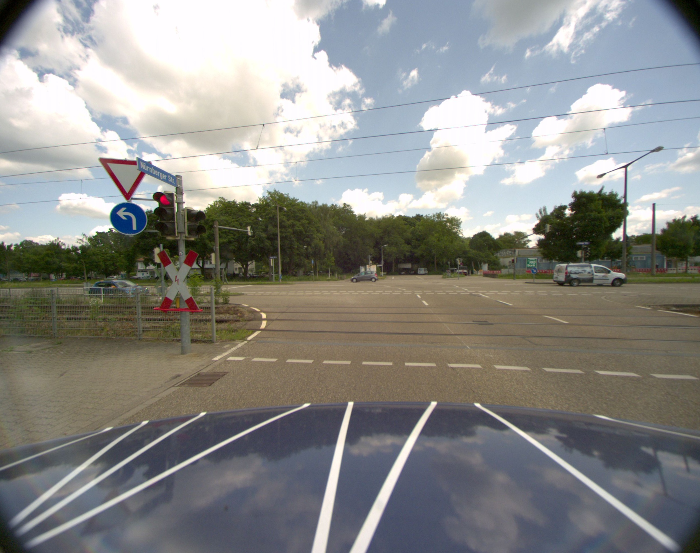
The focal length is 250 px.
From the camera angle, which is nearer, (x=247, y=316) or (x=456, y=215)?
(x=247, y=316)

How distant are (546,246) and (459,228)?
31507 mm

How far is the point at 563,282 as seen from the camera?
1911cm

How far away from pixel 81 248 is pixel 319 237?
4671 centimetres

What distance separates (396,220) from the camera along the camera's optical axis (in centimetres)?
6859

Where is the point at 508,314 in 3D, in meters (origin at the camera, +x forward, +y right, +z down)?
(8.75, 5.58, 1.25)

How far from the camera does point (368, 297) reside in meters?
14.7

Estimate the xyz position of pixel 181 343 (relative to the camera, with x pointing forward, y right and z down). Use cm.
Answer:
(585, -404, 153)

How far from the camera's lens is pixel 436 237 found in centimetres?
6322

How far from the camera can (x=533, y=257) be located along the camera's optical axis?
184ft

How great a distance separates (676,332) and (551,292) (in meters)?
9.82

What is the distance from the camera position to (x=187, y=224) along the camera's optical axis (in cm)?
4440

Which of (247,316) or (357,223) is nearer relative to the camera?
(247,316)

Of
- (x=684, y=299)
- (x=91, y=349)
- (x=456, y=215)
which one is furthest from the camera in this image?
(x=456, y=215)

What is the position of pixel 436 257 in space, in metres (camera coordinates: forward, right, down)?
(75.82, 26.30, -6.61)

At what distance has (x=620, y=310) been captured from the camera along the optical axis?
8971 mm

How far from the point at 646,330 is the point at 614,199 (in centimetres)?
3870

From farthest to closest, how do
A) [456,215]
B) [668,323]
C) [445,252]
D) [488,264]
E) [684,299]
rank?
[445,252] > [456,215] > [488,264] > [684,299] > [668,323]

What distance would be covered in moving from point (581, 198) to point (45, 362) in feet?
152

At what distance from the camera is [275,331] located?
7309 mm

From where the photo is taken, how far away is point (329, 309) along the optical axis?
11.3 m

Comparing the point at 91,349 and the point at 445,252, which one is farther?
the point at 445,252

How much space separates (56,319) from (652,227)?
2189 inches
